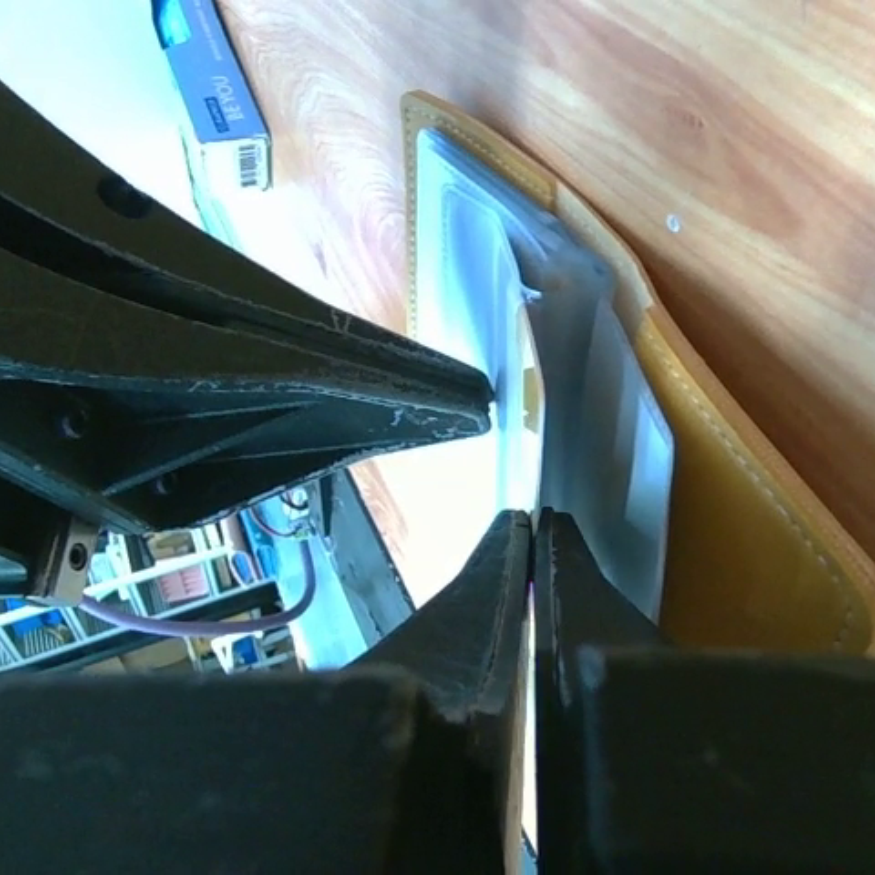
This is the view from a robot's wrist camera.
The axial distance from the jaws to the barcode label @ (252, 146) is 0.258 m.
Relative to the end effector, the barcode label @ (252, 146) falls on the left.
